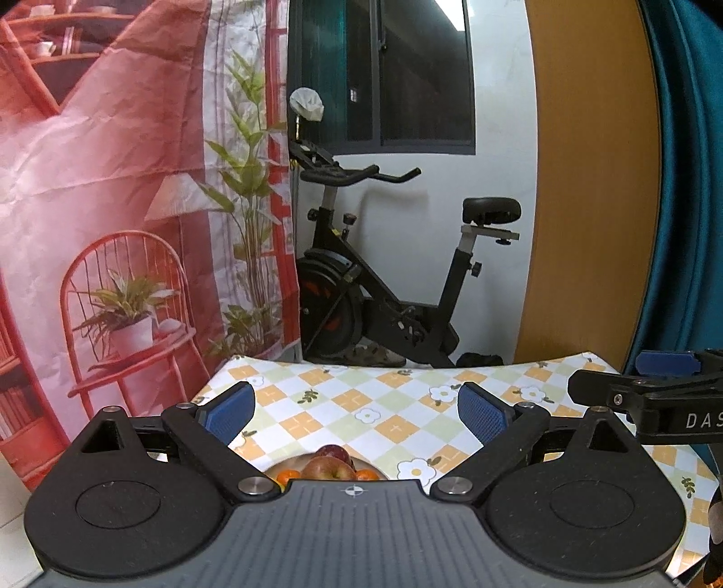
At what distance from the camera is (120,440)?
70 mm

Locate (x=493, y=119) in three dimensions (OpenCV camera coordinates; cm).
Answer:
(55.7, -74.5, 111.8)

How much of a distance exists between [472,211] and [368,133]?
34.61 inches

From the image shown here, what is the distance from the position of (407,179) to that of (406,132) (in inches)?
13.01

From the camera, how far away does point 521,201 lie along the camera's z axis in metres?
1.192

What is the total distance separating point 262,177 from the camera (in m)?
1.102

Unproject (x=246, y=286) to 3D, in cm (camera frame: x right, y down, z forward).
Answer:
(-37.5, -6.5, 114.3)

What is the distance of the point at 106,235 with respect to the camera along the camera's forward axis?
2.181 feet

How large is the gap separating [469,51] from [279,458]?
1545mm

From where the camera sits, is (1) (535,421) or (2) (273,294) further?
(2) (273,294)

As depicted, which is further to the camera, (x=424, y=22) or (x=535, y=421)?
(x=424, y=22)

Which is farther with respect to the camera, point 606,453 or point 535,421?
point 535,421

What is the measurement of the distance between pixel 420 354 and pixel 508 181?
2.578ft

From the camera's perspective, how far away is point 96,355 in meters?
0.681

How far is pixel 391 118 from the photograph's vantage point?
145.1 centimetres

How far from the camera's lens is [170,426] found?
0.261 feet

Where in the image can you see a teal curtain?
(687, 180)

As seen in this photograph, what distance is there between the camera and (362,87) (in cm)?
149.0
